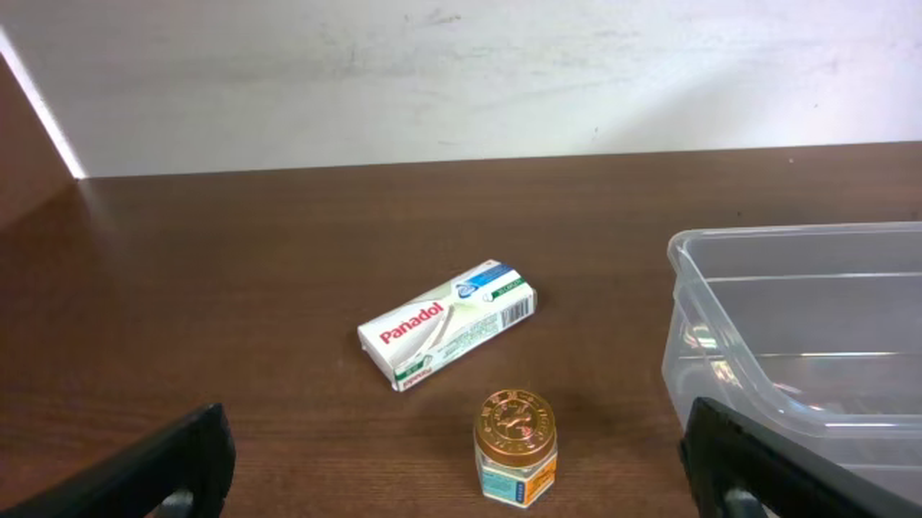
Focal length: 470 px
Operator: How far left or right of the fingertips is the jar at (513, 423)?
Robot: right by 1.0 in
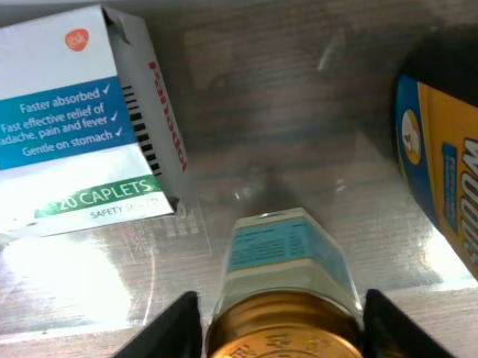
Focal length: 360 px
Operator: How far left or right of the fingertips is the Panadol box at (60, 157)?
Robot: left by 1.9 in
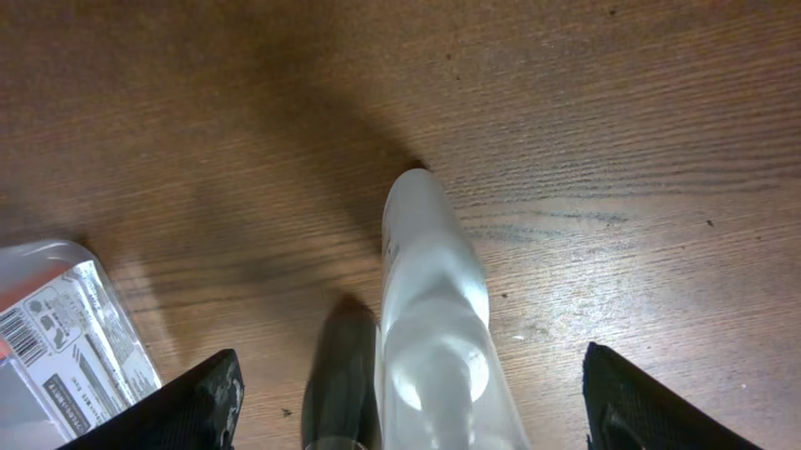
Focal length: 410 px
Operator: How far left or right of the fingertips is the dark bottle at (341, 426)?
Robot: left by 0.9 in
